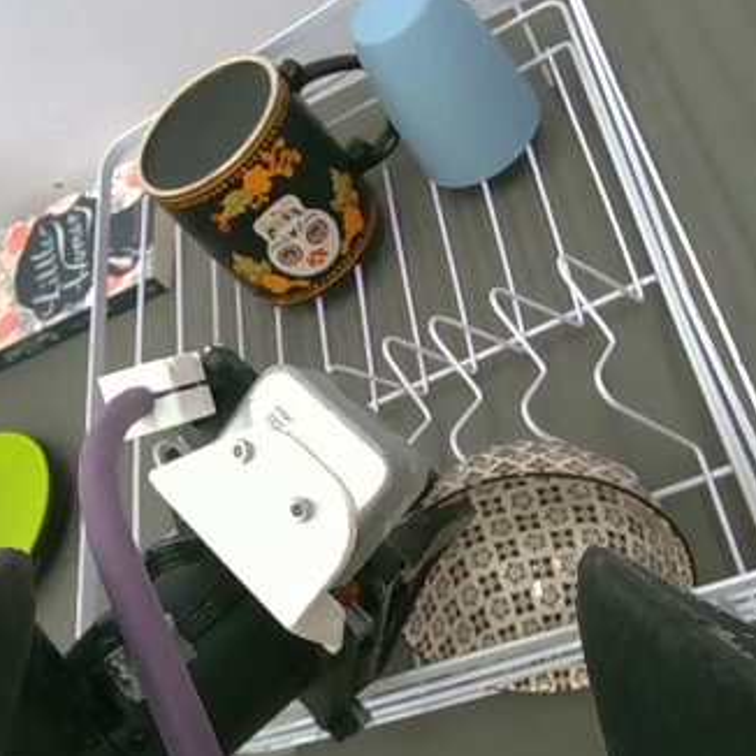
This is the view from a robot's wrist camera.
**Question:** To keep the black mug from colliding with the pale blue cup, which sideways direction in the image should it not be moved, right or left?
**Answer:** right

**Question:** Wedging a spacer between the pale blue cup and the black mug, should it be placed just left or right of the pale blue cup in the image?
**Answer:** left

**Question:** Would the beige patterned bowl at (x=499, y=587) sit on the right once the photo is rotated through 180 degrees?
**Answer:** no

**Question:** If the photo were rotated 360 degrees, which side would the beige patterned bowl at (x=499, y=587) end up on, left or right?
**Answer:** right

